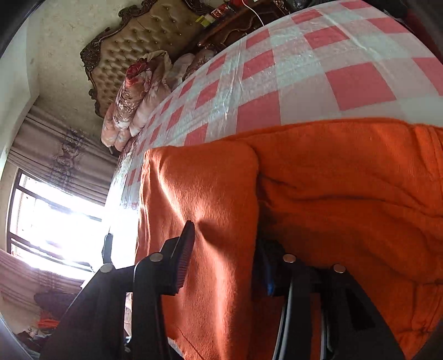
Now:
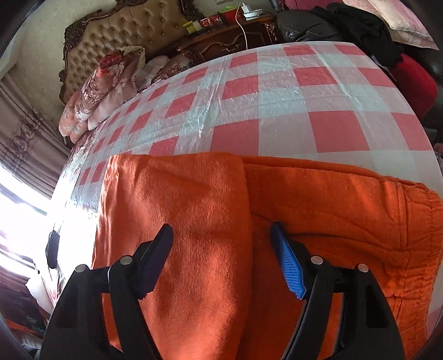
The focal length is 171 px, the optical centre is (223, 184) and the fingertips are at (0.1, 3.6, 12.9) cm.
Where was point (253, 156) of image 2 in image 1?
[274, 126]
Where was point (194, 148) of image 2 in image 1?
[222, 131]
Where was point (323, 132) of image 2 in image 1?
[343, 89]
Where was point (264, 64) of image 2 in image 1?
[276, 37]
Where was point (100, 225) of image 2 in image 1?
[141, 215]
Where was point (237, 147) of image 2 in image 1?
[260, 121]
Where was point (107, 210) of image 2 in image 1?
[144, 200]
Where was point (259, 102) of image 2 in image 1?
[276, 74]
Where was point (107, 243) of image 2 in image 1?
[147, 231]
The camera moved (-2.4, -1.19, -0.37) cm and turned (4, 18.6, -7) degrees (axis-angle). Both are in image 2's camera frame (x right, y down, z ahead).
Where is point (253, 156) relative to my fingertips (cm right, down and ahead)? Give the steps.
Same point in image 1: (274, 126)
Lens distortion: too large to triangulate
Depth ≈ 15.0 cm
Right of the camera = (x − centre x) × depth / focal length = (253 − 223) × 15.0 / 171 = 2.6 cm
Down from the camera = (y − centre y) × depth / focal length = (156 − 184) × 15.0 / 171 = -2.5 cm
Offset = (right, down, depth) − fingertips = (2.6, -2.5, 15.0) − (0.1, 3.6, 12.9) = (2.5, -6.1, 2.1) cm
Between the fingers? no
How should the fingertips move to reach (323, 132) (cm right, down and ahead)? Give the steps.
Same point in image 1: (343, 89)
Lens distortion: too large to triangulate
Depth ≈ 13.8 cm
Right of the camera ≈ 9.6 cm
Down from the camera ≈ -4.9 cm
Offset = (right, down, depth) − fingertips = (9.6, -4.9, 13.8) − (0.1, 3.6, 12.9) = (9.5, -8.5, 0.9) cm
Between the fingers? no
